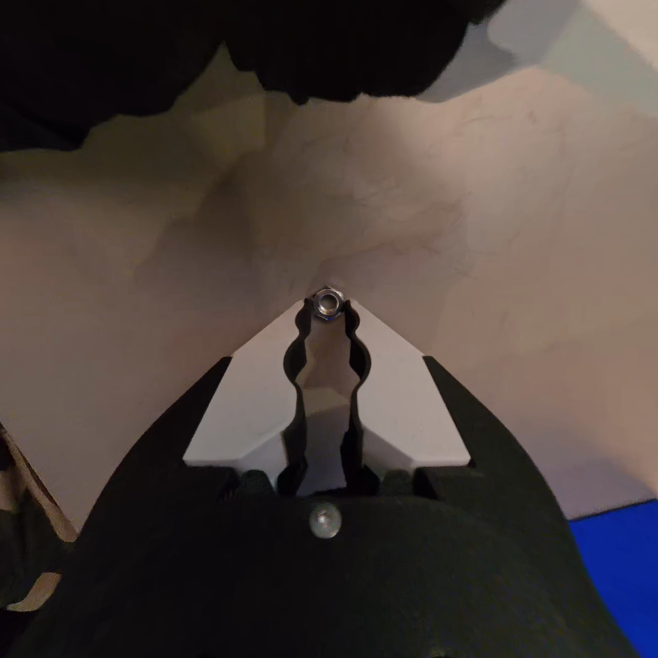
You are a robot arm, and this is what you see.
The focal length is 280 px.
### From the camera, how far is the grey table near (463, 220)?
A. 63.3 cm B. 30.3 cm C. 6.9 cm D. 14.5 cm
D

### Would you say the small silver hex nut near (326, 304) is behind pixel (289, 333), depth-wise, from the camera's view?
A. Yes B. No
A

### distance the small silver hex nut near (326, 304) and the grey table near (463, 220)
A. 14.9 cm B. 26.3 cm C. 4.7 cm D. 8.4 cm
D

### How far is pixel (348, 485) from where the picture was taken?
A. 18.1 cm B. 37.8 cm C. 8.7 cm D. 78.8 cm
A

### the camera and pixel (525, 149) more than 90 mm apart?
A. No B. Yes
B

